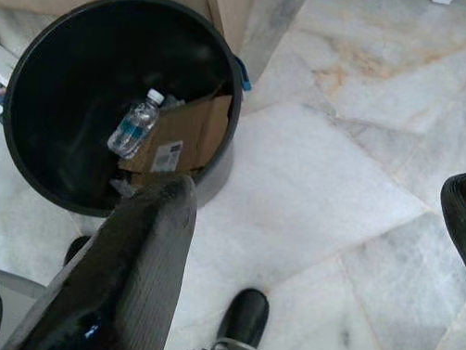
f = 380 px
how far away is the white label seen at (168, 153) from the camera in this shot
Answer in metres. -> 0.591 metres, roughly.
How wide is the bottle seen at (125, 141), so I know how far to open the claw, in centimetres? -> I'd put it at 5.2 centimetres.
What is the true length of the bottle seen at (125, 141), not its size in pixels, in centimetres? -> Maybe 13.1 centimetres.
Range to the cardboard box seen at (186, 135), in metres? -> Approximately 0.567 metres.
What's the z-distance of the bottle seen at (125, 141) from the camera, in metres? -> Looks like 0.673 metres.
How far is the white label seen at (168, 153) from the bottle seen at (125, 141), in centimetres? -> Looks like 12.8 centimetres.
